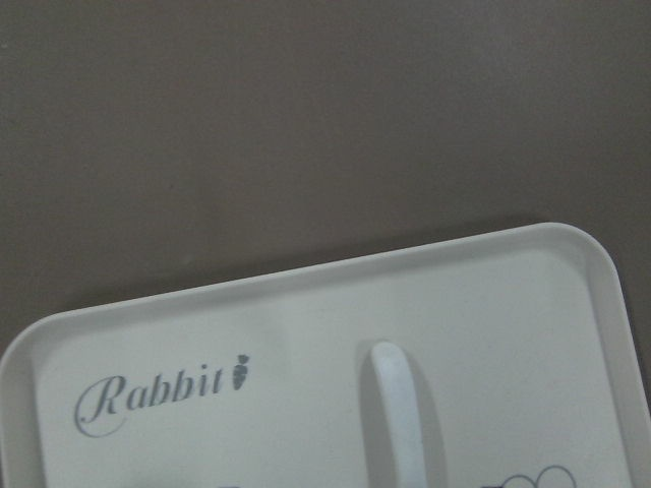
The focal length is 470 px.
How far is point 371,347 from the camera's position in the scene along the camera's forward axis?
24.2 centimetres

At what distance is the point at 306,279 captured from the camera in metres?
0.239

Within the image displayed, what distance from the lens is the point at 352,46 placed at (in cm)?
25.8

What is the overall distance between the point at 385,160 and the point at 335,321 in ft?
0.294

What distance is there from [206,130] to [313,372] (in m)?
0.138

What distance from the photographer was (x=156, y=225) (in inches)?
9.61

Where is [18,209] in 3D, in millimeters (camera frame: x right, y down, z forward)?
(-157, -19, 242)

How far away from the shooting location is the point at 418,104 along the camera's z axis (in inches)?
10.10

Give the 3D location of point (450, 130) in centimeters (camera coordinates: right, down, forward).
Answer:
(6.7, -6.3, 25.6)

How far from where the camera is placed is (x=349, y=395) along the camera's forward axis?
0.783 ft

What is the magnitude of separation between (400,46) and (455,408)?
0.195 m

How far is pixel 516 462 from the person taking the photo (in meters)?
0.239

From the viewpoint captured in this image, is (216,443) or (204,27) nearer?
(216,443)

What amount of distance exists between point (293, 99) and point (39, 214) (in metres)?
0.144

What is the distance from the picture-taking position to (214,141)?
0.250 m

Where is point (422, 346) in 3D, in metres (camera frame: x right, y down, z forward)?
(0.050, 0.051, 0.243)

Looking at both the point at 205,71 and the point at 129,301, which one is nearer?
the point at 129,301

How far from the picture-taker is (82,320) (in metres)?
0.233

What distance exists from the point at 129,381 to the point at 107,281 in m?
0.052
